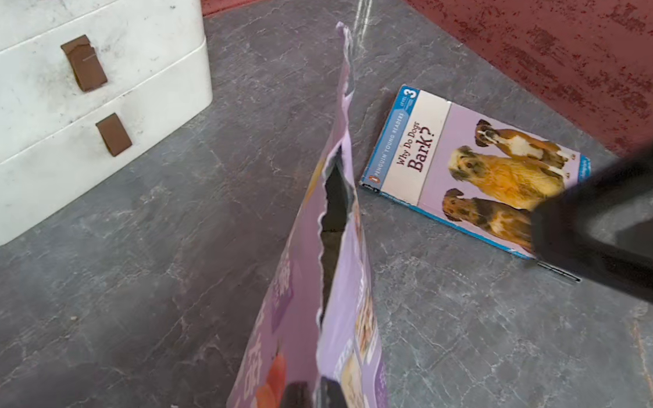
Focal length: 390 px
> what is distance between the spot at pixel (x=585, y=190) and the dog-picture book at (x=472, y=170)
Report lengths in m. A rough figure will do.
0.33 metres or so.
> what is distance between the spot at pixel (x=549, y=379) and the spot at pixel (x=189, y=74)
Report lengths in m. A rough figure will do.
0.43 metres or so.
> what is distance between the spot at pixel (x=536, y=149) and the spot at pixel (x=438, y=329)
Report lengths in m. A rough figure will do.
0.24 metres or so.
